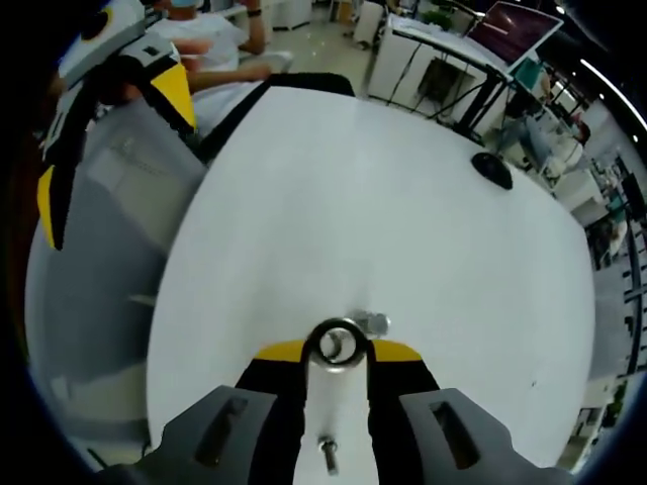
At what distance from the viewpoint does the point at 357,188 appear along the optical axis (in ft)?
0.853

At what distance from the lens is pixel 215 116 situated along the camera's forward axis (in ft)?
1.655

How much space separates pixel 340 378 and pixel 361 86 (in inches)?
90.83

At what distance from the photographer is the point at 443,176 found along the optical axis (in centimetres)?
29.2

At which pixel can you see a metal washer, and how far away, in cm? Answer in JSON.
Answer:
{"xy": [337, 344], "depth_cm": 19.4}

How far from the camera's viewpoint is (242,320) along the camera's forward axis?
0.191 metres

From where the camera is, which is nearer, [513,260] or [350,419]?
[350,419]

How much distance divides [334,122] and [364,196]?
149 millimetres

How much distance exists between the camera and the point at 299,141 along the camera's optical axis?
279mm

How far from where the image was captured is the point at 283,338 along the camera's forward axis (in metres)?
0.191

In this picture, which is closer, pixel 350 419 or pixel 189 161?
pixel 350 419

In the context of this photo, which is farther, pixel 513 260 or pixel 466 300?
pixel 513 260

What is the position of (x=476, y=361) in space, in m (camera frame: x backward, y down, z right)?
(-0.200, 0.148, 0.187)

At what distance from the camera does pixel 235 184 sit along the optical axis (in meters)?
0.243

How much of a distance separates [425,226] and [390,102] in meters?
1.994

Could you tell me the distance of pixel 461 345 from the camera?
206 mm

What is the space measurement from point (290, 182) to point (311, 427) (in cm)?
28.1

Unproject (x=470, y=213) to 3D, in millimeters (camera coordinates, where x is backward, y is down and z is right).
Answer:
(-275, -50, 212)
